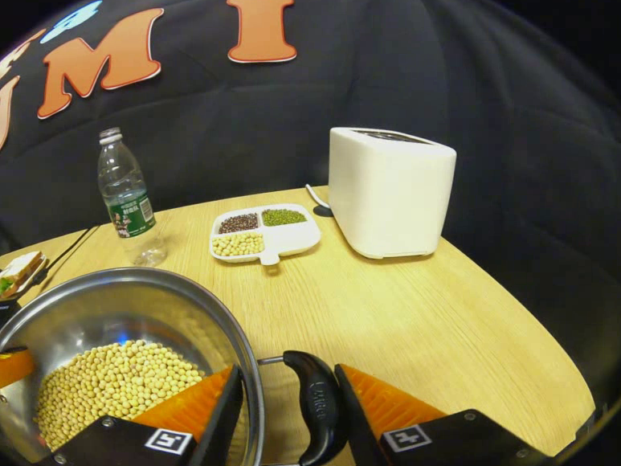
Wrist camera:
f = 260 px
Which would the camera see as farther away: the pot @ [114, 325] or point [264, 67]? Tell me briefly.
Looks like point [264, 67].

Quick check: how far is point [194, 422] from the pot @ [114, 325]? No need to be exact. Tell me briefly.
approx 18 cm

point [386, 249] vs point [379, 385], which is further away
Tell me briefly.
point [386, 249]

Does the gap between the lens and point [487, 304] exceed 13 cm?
Yep.

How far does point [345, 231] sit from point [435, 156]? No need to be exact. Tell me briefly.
16 cm

